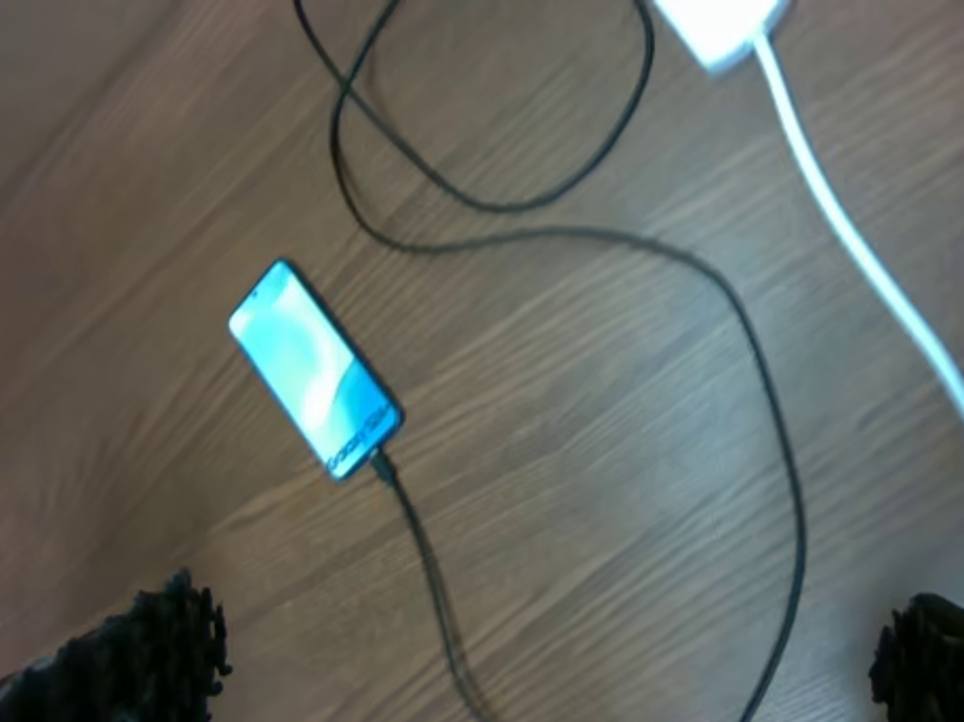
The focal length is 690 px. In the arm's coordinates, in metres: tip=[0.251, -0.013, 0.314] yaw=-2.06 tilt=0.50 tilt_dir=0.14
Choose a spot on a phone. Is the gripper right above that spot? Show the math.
Phone: at (318, 377)
Going straight down, the gripper lands at: (741, 422)
Offset right in the picture: about -0.296 m
Offset up in the picture: about 0.022 m
Picture right, in the arm's axes = (cos(yaw), sin(yaw)) = (cos(-2.06), sin(-2.06)) = (-0.470, -0.883)
Picture up, in the arm's axes = (-sin(yaw), cos(yaw)) = (0.883, -0.470)
Move = offset right * picture right + offset up * picture up = -0.296 * (-0.470, -0.883) + 0.022 * (0.883, -0.470) = (0.159, 0.251) m
Target = tip + move = (0.251, -0.013) + (0.159, 0.251) = (0.410, 0.238) m
Length of the move = sqrt(0.159^2 + 0.251^2) = 0.297 m
Lined up (within 0.02 m)? 0.297 >= 0.02, so no
